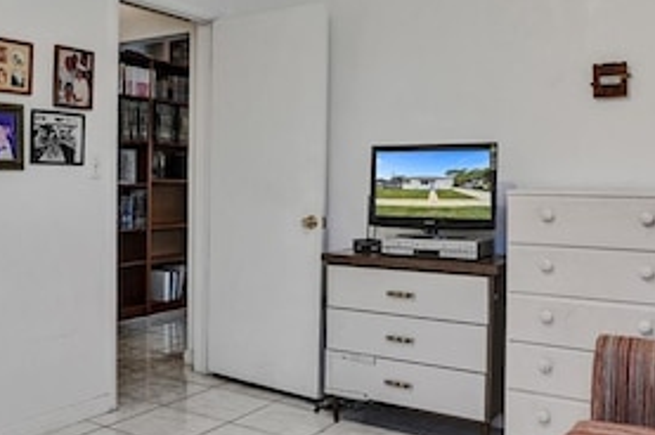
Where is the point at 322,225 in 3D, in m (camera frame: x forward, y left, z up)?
(3.73, 0.04, -0.04)

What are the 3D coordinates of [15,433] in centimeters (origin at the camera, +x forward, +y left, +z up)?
(300, 133, -92)

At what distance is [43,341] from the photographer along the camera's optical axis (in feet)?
10.3

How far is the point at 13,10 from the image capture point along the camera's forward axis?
9.59 feet

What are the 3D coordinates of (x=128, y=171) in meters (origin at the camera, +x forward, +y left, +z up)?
(5.36, 1.51, 0.35)

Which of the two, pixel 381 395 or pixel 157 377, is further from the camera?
pixel 157 377

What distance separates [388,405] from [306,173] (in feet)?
3.92

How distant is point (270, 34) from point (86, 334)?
1810 millimetres

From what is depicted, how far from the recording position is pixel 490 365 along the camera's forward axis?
3204 mm

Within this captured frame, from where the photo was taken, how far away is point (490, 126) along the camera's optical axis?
357 centimetres

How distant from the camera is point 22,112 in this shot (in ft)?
9.74

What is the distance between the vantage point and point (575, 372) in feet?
9.90

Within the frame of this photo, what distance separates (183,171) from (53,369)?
2.90 m

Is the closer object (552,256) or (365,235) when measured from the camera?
(552,256)

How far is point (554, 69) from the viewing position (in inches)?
135

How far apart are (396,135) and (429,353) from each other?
3.70 ft

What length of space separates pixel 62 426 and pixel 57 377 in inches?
8.9

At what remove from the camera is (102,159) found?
3.36 metres

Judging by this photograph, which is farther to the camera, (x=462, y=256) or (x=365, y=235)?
(x=365, y=235)

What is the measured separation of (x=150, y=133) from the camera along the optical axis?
5.46 meters

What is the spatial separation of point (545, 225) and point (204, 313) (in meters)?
2.11
